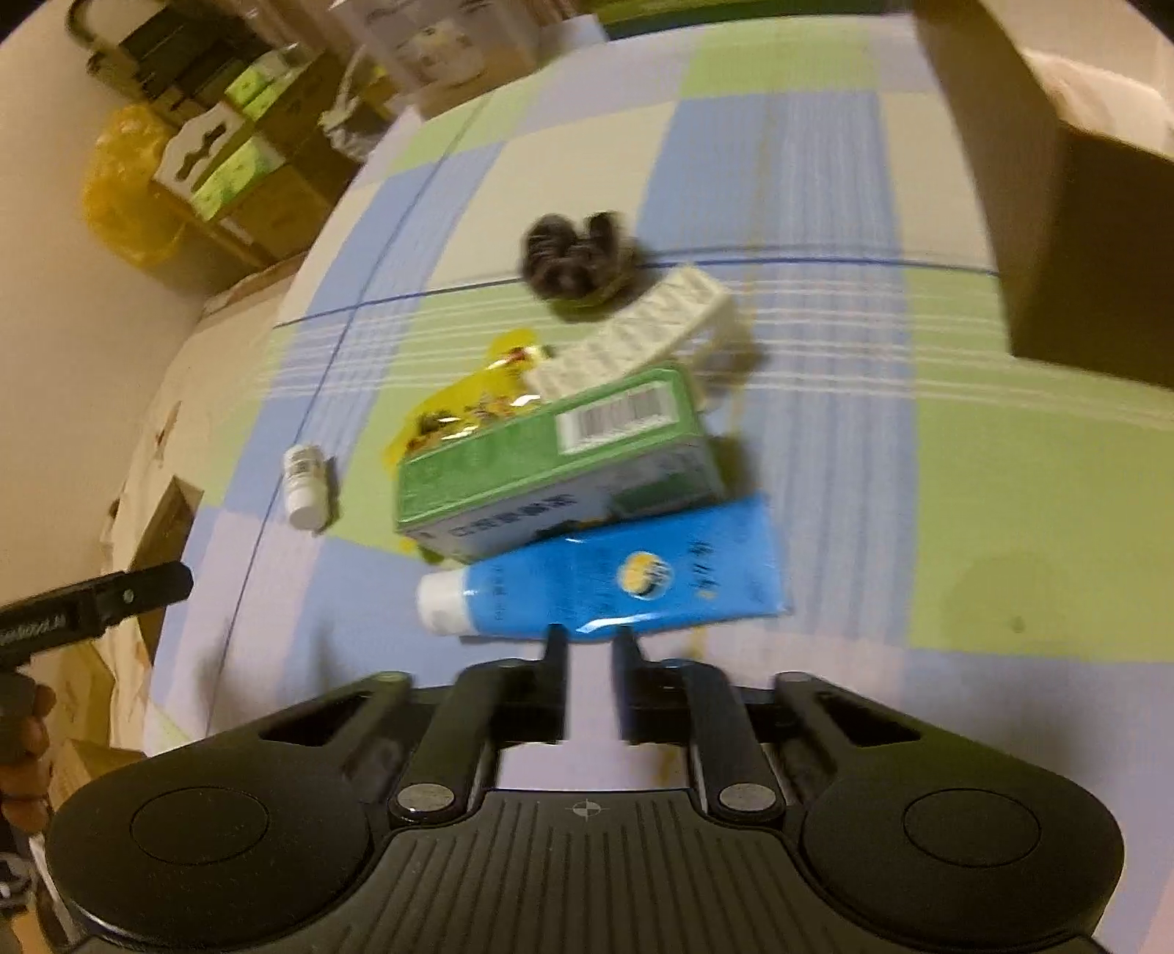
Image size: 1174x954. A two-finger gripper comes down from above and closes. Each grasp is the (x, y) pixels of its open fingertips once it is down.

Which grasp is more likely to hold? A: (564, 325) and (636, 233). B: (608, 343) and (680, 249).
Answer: A

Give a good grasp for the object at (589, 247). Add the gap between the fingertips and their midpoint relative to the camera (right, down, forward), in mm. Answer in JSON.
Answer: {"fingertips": [[520, 310], [651, 236]], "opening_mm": 79, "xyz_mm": [-1, -123, 268]}

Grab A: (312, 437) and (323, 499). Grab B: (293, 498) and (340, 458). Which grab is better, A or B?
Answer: B

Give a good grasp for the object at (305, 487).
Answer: [[284, 512], [357, 472]]

